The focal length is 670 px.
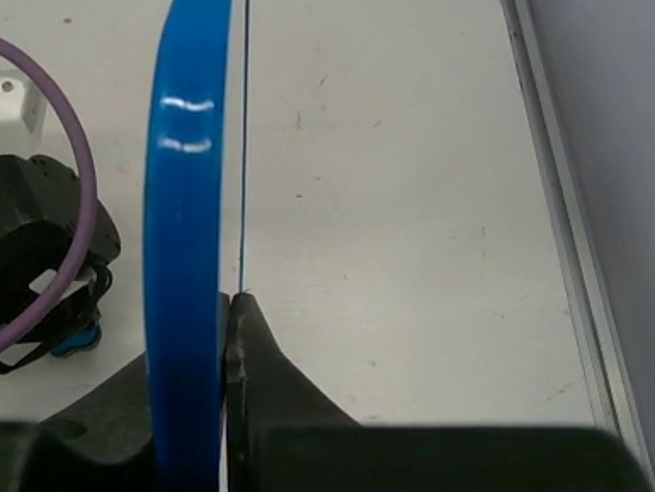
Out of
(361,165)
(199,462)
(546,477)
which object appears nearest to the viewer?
(546,477)

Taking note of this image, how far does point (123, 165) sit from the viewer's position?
519 millimetres

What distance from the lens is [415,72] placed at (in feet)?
1.890

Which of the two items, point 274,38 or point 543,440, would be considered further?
point 274,38

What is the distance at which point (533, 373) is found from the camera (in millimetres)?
485

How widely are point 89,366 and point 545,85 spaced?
0.440 metres

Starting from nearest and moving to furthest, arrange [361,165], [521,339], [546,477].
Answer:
[546,477], [521,339], [361,165]

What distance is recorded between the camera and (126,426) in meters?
0.075

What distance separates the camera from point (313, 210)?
51.8 cm

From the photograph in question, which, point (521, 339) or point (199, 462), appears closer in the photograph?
point (199, 462)

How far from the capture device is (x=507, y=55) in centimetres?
59.1

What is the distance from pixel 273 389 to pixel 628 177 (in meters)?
0.492

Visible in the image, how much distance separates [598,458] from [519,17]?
640 millimetres

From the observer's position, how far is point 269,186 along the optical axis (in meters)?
0.523

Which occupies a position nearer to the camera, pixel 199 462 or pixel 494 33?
pixel 199 462

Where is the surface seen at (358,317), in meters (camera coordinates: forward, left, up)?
(0.489, -0.021, -0.051)

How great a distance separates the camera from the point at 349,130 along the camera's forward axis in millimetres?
549

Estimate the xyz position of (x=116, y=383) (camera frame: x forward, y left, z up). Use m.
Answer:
(0.090, 0.029, -0.019)

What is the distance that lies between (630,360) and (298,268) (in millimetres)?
250

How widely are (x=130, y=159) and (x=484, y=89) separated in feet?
0.986

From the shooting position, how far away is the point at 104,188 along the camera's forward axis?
50.9cm

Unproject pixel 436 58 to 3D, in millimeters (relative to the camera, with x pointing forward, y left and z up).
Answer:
(583, -92, 161)

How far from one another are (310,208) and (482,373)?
0.567ft
